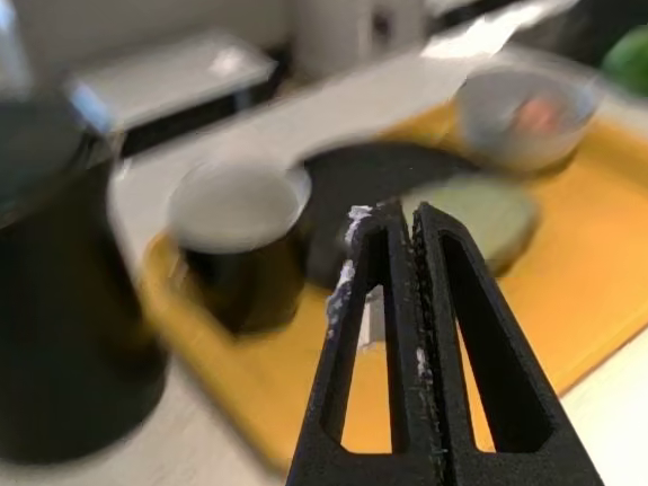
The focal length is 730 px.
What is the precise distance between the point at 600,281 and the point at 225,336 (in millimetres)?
282

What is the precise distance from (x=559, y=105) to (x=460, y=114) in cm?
9.7

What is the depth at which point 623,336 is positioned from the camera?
1.610ft

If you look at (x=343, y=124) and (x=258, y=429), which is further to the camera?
(x=343, y=124)

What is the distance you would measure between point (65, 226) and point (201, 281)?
12.1cm

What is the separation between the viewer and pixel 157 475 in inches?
17.20

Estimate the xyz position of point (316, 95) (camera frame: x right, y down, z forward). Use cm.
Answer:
(-0.8, -15.5, 76.7)

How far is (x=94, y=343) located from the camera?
0.407 m

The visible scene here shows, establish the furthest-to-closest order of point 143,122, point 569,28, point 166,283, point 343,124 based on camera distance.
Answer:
point 143,122 > point 569,28 > point 343,124 > point 166,283

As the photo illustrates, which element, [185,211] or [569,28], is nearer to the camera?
[185,211]

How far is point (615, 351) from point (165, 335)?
30.8 centimetres

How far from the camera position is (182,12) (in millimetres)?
2268

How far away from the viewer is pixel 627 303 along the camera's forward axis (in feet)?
1.723

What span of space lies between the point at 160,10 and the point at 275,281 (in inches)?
75.99

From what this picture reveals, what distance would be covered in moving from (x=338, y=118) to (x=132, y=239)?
0.817ft

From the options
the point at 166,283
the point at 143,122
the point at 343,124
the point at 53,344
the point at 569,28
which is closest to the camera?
the point at 53,344

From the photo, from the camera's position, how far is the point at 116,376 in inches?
16.98

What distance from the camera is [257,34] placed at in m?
2.482

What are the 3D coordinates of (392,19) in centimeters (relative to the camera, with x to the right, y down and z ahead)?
(20.1, -65.3, 213.6)

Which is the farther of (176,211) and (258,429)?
(176,211)

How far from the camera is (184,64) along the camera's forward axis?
7.131 feet

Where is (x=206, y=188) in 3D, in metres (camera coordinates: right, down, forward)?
(-0.080, -0.037, 0.499)

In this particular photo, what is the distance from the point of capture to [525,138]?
638 mm
